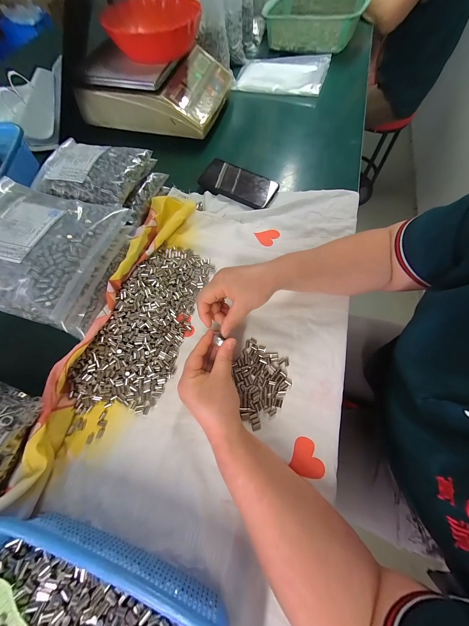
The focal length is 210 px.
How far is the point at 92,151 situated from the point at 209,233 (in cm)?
23.3

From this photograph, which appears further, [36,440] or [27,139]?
[27,139]

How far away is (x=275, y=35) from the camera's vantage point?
65.7 cm

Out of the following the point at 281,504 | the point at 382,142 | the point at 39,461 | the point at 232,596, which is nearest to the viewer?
the point at 281,504

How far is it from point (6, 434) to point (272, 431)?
11.41 inches

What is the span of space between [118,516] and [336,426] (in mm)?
285

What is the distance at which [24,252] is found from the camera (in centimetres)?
26.0

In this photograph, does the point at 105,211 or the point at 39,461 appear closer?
the point at 39,461

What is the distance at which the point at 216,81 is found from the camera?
1.752ft

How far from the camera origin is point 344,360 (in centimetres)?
30.7

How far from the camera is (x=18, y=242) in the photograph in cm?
26.4

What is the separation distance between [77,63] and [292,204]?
0.683 m

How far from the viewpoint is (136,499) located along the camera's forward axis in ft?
0.817

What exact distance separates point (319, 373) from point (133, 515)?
287 millimetres

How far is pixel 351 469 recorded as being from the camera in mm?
359

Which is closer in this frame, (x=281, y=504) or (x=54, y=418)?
(x=281, y=504)

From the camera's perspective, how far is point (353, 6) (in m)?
0.652

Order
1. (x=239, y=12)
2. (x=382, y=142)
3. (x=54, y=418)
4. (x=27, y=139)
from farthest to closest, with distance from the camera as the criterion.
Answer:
(x=382, y=142), (x=239, y=12), (x=27, y=139), (x=54, y=418)

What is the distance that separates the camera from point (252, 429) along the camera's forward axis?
27.4cm

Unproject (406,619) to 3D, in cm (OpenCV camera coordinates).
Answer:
(12.2, 21.7, 14.8)

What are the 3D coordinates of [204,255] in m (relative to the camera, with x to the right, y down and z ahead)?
(-0.056, -0.105, 0.384)

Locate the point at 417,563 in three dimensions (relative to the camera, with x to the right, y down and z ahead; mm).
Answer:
(288, 394, 327)

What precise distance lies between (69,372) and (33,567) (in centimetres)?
19.2
